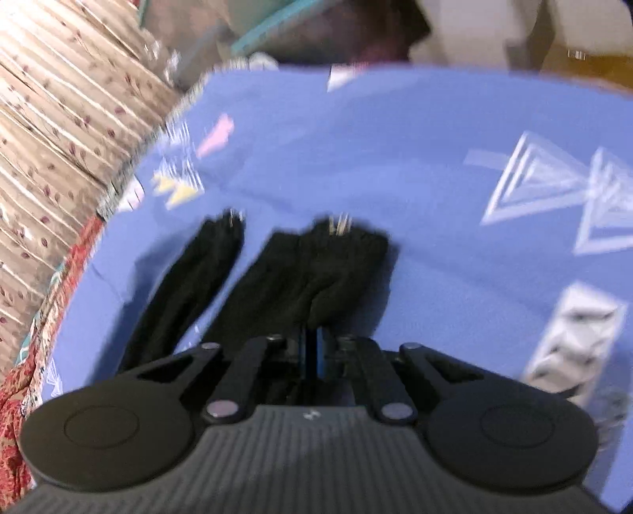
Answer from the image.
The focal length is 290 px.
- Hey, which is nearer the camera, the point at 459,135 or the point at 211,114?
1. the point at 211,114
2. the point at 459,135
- 2. the point at 459,135
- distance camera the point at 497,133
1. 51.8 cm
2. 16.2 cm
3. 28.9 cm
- 2. 16.2 cm
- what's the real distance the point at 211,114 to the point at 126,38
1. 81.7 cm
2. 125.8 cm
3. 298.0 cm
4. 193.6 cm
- 1. 81.7 cm
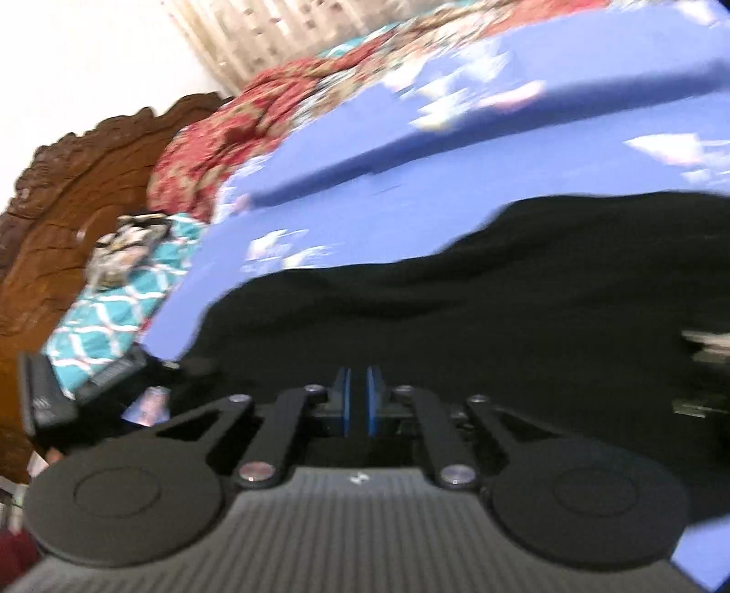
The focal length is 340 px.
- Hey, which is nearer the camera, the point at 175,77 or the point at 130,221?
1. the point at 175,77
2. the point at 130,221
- 2. the point at 130,221
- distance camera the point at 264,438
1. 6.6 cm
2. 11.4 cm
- 1. 6.6 cm
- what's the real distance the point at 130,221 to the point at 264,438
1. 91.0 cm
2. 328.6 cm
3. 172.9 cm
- 1. 91.0 cm
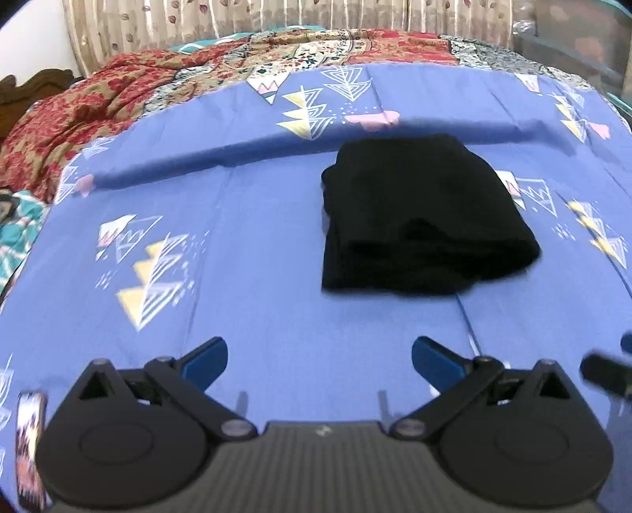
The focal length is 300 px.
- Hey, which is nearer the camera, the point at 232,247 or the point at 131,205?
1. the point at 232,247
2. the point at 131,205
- 1. the point at 232,247
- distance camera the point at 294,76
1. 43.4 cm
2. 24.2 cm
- 1. 43.4 cm
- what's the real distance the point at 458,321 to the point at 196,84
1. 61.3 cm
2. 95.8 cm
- 1. 61.3 cm
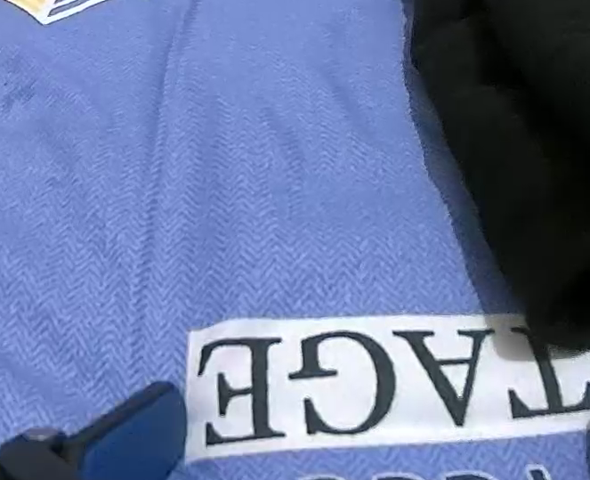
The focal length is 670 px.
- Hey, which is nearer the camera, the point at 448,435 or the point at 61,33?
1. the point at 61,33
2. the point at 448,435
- 2. the point at 448,435
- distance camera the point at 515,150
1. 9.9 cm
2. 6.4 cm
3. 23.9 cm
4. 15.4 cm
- 4. 15.4 cm
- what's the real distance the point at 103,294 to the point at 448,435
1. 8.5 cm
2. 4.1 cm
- 1. 8.5 cm
